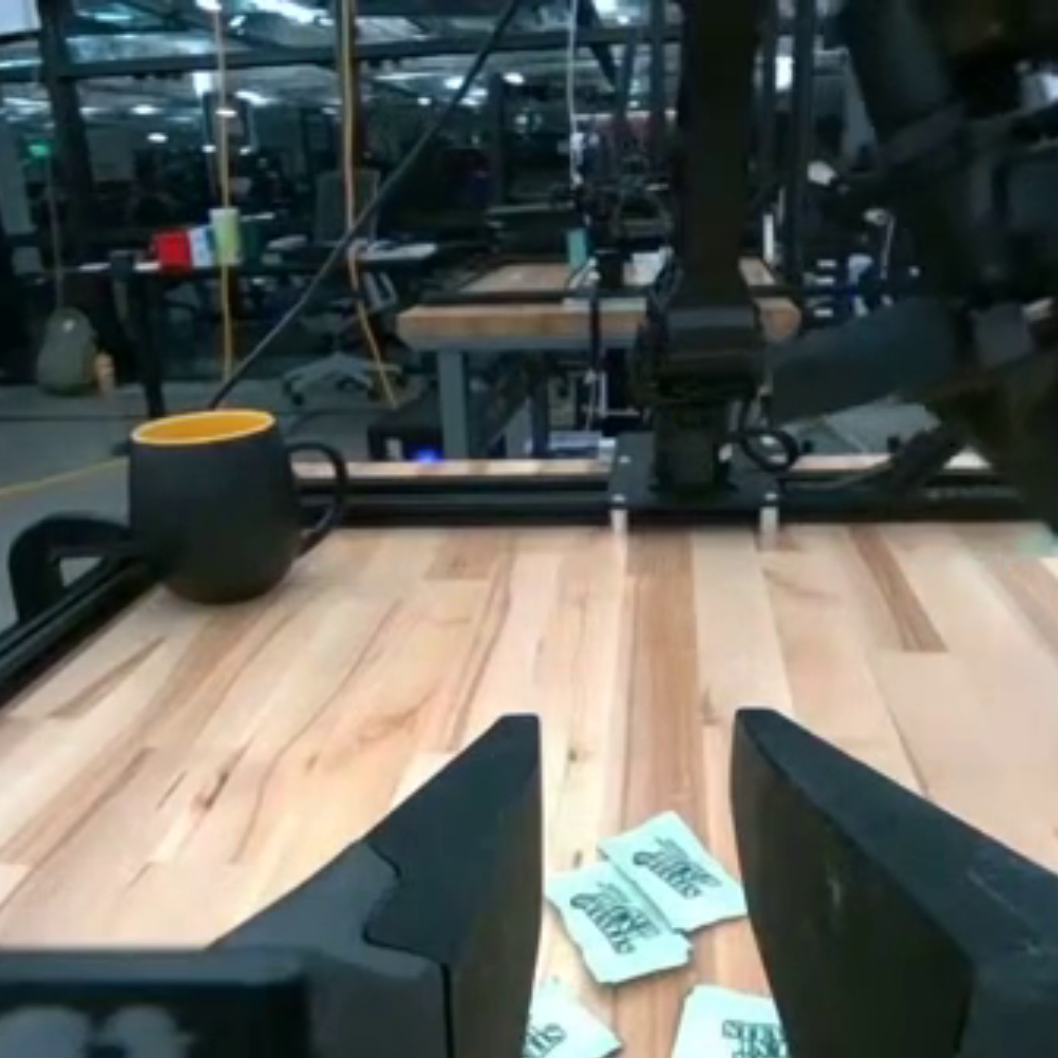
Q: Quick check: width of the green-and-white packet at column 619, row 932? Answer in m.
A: 0.030 metres
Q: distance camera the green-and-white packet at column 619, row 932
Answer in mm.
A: 349 millimetres
